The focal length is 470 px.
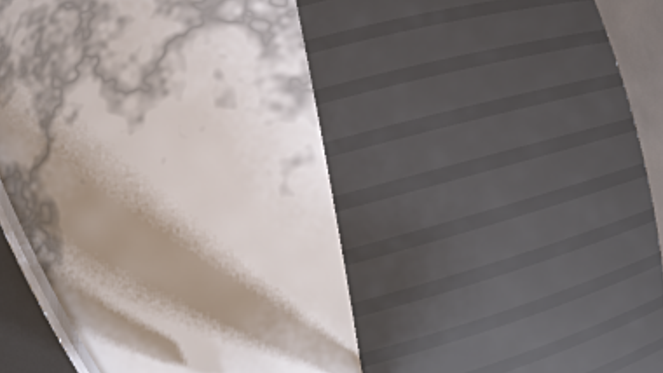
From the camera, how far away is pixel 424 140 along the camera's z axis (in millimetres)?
117

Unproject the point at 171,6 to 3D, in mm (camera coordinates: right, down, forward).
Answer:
(-43, -50, 117)

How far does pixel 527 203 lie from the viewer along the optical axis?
0.116 metres

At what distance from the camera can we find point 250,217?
0.115m

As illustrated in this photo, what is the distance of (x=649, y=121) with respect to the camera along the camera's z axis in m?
0.474

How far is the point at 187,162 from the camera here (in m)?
0.115

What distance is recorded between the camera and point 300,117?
0.116 metres

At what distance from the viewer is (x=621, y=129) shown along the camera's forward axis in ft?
0.386

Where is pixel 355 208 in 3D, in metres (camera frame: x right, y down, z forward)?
(0.006, 0.005, 0.116)

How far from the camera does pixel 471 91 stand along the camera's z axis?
11.7 cm

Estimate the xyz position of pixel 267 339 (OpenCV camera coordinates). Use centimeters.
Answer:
(-1.6, 3.9, 11.4)

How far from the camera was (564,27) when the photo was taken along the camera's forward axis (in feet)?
0.388
